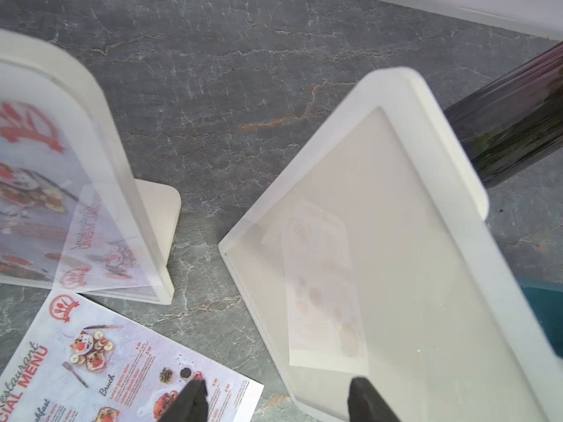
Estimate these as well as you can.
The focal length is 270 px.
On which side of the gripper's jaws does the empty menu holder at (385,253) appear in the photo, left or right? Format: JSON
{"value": "right"}
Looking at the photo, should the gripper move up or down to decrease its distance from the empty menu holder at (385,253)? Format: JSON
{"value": "up"}
